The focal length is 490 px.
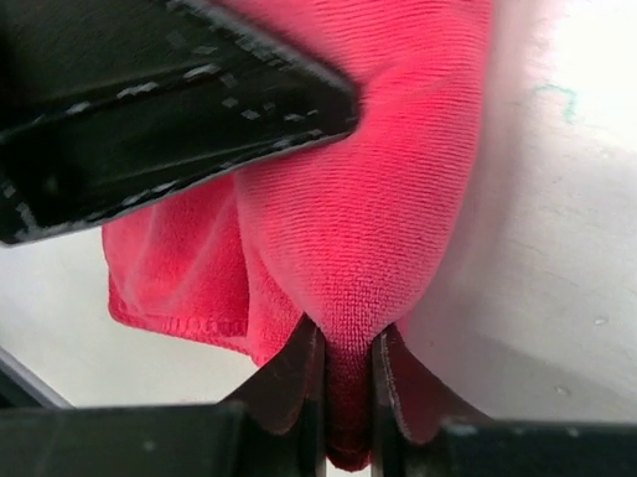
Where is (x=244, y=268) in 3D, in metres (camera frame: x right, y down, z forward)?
(-0.024, 0.010, 0.163)

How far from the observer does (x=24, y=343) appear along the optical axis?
312 millimetres

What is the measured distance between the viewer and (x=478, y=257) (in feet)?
0.488

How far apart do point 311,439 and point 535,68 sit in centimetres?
11.5

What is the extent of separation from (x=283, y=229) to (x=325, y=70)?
0.134ft

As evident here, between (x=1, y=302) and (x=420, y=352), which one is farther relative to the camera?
(x=1, y=302)

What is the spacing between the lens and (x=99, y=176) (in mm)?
119

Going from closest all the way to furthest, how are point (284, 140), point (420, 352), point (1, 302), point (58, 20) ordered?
point (58, 20) < point (284, 140) < point (420, 352) < point (1, 302)

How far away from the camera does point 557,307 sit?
13.8 centimetres

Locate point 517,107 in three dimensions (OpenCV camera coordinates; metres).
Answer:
(0.057, -0.038, 0.137)

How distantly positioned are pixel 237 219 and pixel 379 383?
8.5 centimetres

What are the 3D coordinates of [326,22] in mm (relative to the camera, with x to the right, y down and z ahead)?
(2, -53, 122)

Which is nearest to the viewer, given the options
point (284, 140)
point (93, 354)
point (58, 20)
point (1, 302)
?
point (58, 20)

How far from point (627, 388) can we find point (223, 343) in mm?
131

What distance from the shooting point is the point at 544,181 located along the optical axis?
0.445 ft

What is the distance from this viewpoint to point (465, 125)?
0.404 ft

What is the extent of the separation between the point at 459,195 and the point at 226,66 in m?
0.065

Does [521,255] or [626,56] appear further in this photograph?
[521,255]

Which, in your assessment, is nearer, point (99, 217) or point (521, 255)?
point (99, 217)

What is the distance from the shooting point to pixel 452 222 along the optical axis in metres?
0.127

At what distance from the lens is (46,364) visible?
11.90 inches

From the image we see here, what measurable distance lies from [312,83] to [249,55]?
16mm

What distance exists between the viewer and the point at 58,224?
0.113 meters
